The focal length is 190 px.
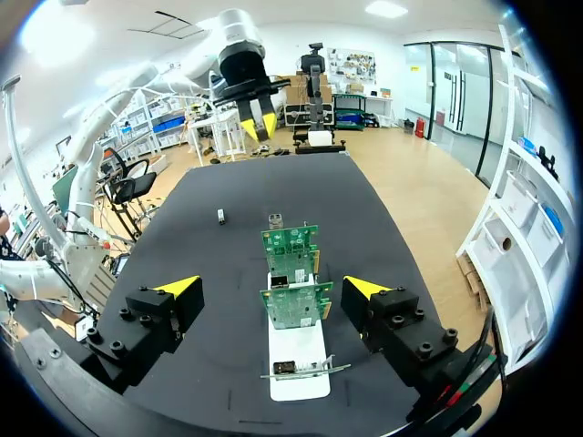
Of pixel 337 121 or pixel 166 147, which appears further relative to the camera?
pixel 166 147

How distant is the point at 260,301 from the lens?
0.297 meters

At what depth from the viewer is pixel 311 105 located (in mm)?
1964

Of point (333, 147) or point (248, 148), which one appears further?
point (248, 148)

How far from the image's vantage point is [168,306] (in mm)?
65

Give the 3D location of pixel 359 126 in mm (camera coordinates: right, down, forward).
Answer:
(1586, -1709, 3299)

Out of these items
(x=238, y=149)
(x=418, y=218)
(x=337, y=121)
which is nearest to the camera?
(x=418, y=218)

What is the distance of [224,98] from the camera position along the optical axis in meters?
0.282

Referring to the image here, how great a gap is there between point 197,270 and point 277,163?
47.9 cm

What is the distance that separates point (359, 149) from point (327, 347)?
2814 mm

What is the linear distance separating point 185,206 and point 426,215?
185.9cm

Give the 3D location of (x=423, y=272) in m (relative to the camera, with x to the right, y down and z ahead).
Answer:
(0.980, 0.412, 0.992)

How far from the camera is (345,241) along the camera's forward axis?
380 millimetres

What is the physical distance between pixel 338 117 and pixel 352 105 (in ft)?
2.053

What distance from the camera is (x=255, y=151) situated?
107.93 inches

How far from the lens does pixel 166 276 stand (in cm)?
34.6

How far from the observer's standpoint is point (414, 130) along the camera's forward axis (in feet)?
10.745

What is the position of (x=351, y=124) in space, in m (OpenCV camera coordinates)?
(1.410, -1.729, 3.303)

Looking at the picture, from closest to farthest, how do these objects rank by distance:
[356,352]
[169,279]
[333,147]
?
[356,352], [169,279], [333,147]

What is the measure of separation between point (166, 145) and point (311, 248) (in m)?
4.764

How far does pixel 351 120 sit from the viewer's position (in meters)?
3.339

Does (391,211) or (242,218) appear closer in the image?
(242,218)
